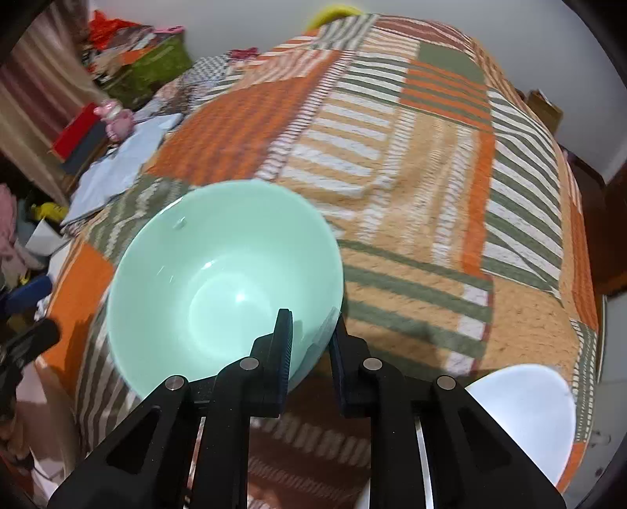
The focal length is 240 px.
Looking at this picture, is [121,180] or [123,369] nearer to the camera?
[123,369]

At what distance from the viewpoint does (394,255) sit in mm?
167

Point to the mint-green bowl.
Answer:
(223,282)

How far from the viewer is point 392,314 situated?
139mm

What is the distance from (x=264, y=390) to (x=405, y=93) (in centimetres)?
31.7

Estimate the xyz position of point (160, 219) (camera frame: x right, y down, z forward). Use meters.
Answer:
(-0.104, -0.029, 0.149)

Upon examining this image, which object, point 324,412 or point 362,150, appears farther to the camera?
point 362,150

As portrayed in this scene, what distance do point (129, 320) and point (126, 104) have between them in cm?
155.0

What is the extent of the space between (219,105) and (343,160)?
7.95 inches

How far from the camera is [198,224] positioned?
16.0 centimetres

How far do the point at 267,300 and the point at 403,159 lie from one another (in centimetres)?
17.5

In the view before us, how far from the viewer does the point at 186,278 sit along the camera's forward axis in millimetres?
163

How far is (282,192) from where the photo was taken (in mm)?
143

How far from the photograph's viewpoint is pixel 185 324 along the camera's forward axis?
15.2cm

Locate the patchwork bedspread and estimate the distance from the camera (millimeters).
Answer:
(423, 165), 195 millimeters

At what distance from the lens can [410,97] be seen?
0.221 m

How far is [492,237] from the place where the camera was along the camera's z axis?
16.7cm

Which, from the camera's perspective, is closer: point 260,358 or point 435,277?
point 260,358

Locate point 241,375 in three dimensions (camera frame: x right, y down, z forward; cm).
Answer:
(-2.0, 3.7, 6.9)
